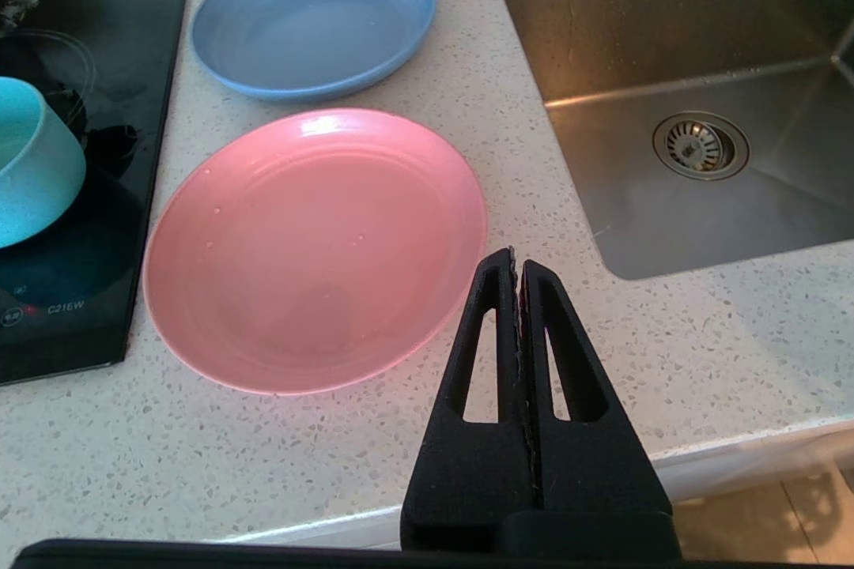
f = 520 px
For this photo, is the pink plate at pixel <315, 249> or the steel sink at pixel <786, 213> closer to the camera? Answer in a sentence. Comparing the pink plate at pixel <315, 249> and the steel sink at pixel <786, 213>, the smaller distance from the camera belongs to the pink plate.
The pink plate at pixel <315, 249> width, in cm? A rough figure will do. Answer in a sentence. The pink plate at pixel <315, 249> has a width of 19 cm.
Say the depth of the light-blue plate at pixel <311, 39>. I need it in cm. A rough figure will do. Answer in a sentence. The range from the camera to the light-blue plate at pixel <311, 39> is 43 cm.
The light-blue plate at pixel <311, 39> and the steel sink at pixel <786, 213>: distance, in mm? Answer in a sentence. Taking depth into account, the light-blue plate at pixel <311, 39> and the steel sink at pixel <786, 213> are 516 mm apart.
